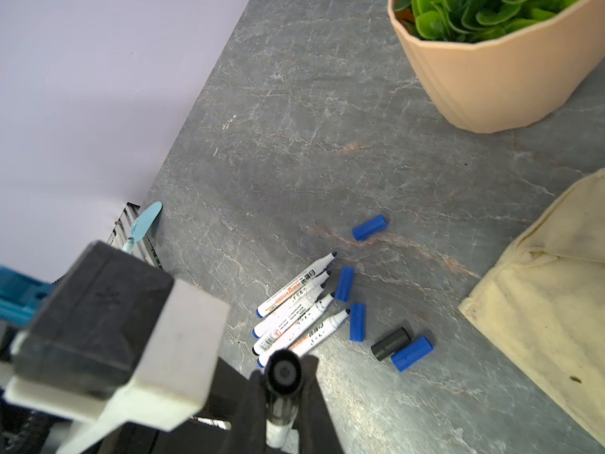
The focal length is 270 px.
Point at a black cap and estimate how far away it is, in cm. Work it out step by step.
Location: (396, 340)
Edge pixels: (374, 355), (407, 333)
Size in pixels = √((407 - 374)² + (355 - 333)²) = 40 px
Actual size ≈ 3.5 cm
Depth = focal length × actual size / size in pixels = 270 × 3.5 / 40 = 23.6 cm
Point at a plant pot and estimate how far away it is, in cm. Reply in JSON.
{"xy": [496, 84], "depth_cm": 17.2}
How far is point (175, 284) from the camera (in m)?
0.081
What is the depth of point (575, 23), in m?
0.133
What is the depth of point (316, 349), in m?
0.295
